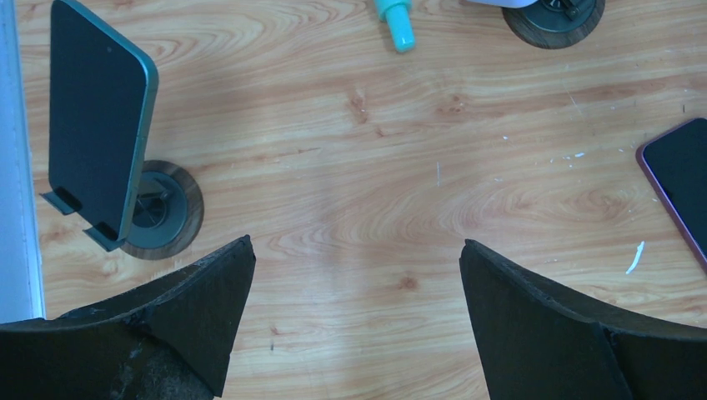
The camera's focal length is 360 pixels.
Question: Is the horizontal gap from the phone at (671, 157) to the left edge bigger than half the image width?
Answer: yes

Question: From the camera's view, to which side is the gripper displaced from the phone at (671, 157), right or left?
Answer: left

Question: If this photo were rotated a quarter turn anticlockwise, which part would the round-based stand at (553, 22) end up in, bottom or top?
Answer: top

